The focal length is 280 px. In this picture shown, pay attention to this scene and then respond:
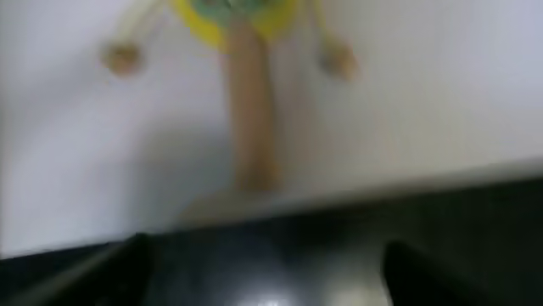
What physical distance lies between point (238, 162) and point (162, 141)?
0.110 feet

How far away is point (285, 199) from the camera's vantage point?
10.7cm

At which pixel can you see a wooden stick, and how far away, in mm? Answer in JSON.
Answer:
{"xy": [251, 119], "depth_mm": 109}

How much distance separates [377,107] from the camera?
0.106 meters

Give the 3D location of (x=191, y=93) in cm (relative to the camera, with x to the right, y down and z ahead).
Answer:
(-3.3, -2.6, 11.5)

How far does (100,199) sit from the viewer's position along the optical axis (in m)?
0.114

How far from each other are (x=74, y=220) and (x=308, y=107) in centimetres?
10.7

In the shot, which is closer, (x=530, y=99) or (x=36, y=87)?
(x=530, y=99)

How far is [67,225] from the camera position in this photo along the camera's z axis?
0.115 meters

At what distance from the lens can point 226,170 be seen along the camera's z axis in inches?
4.37

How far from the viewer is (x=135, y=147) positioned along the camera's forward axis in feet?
0.378

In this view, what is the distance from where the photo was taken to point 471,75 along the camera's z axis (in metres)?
0.104

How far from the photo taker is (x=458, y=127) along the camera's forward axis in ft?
0.336

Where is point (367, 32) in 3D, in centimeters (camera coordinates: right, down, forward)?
(3.9, -4.9, 11.0)

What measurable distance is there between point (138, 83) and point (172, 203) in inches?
2.09

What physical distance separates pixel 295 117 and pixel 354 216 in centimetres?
4.5

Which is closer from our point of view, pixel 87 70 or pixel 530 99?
pixel 530 99
